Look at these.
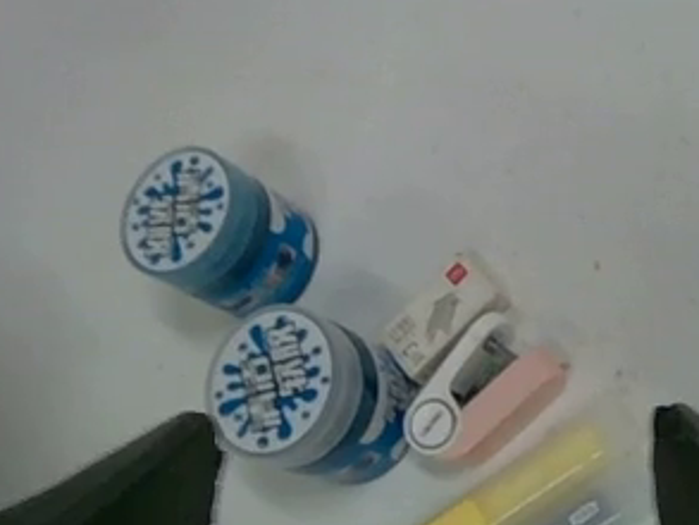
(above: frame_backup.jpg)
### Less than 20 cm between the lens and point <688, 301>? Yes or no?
no

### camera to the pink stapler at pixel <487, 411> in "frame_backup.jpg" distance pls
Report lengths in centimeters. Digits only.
37.3

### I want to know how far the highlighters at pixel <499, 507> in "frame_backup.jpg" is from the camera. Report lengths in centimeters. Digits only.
36.6

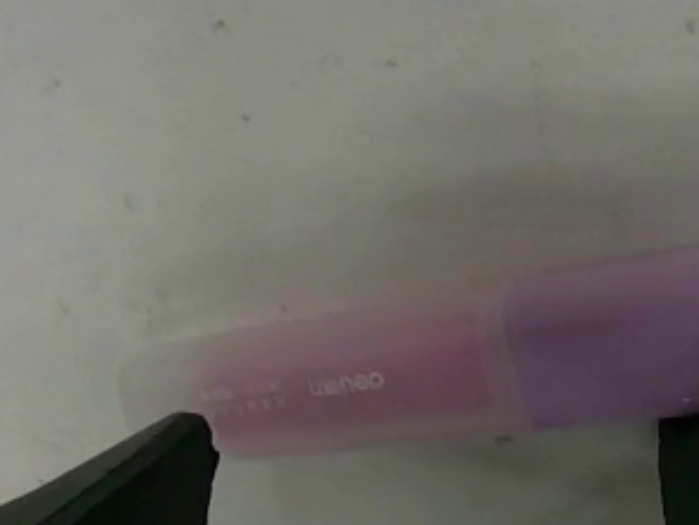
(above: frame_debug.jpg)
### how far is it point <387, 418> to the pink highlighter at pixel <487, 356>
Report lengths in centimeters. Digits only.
2.1

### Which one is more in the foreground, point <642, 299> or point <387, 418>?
point <642, 299>

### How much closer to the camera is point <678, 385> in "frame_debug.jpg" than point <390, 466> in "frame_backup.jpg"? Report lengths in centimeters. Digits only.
27.8

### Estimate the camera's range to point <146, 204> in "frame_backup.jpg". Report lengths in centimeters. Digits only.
44.4

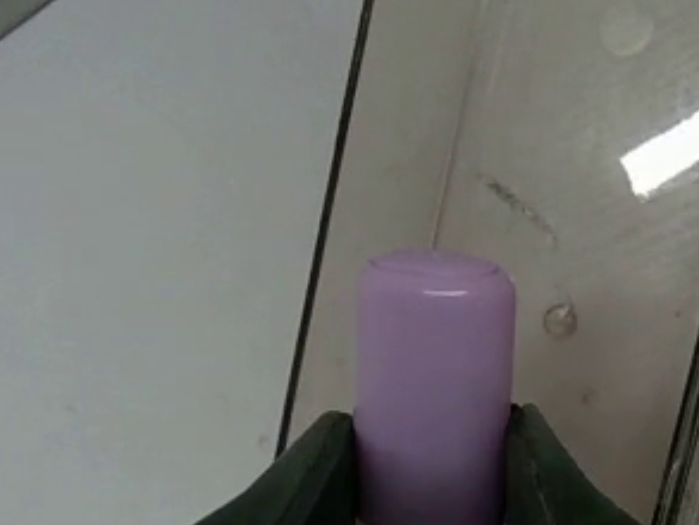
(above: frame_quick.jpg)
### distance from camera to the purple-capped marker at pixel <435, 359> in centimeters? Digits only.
12.9

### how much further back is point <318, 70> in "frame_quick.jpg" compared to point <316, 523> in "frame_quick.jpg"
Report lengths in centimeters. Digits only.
16.5

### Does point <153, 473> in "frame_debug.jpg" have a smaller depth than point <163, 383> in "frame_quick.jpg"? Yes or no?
yes

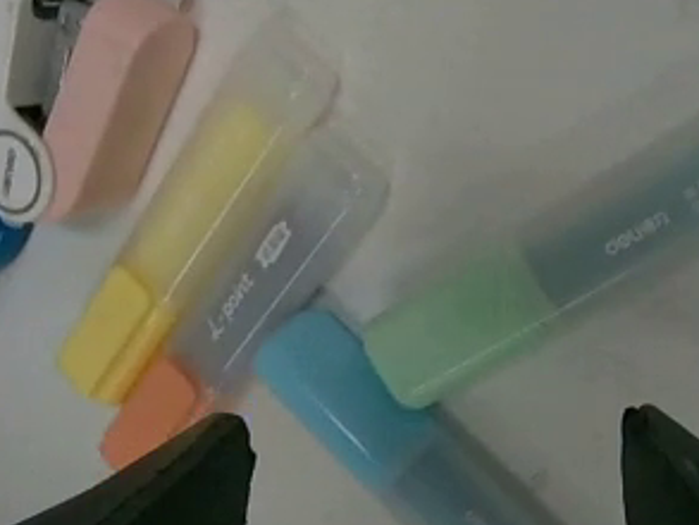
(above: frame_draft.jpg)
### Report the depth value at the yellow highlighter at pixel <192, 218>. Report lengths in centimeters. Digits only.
23.4

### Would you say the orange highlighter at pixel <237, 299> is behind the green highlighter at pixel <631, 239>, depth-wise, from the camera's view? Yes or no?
yes

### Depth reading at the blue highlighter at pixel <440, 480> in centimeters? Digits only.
21.2

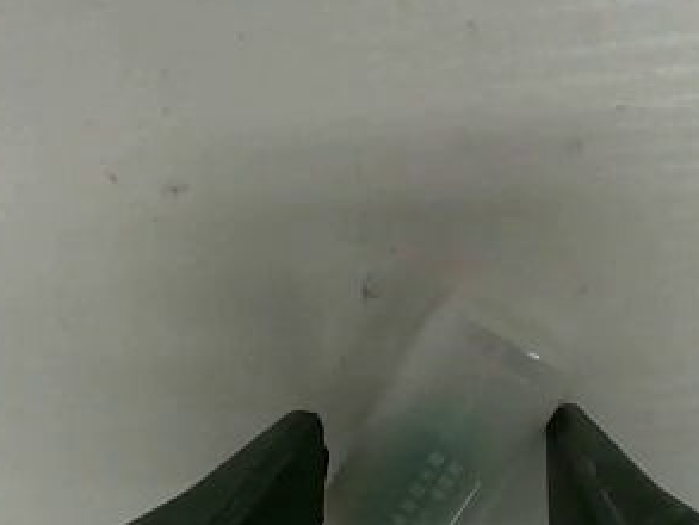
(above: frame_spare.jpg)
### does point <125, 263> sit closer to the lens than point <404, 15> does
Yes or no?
no

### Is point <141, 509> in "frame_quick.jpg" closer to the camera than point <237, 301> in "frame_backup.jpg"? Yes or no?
yes

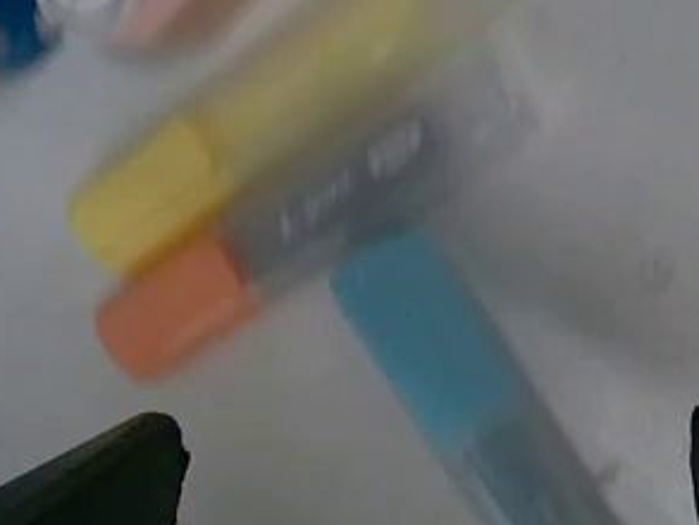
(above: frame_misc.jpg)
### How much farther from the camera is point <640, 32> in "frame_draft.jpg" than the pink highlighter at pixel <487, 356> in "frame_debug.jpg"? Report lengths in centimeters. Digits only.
4.1

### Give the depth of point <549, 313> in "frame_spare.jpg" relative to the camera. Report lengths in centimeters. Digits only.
14.1

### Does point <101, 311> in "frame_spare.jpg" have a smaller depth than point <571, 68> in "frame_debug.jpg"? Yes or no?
no

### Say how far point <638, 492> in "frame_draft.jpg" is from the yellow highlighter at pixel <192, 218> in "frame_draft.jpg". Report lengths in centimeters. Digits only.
13.8

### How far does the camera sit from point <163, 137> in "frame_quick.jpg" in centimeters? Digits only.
29.0

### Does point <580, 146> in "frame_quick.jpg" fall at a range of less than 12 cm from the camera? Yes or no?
no

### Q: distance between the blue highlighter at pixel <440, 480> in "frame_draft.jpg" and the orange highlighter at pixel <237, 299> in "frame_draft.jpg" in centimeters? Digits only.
6.5

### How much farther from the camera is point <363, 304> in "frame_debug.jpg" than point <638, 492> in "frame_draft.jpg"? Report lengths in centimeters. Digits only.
3.4

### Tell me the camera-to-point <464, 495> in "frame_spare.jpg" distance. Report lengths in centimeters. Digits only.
15.3

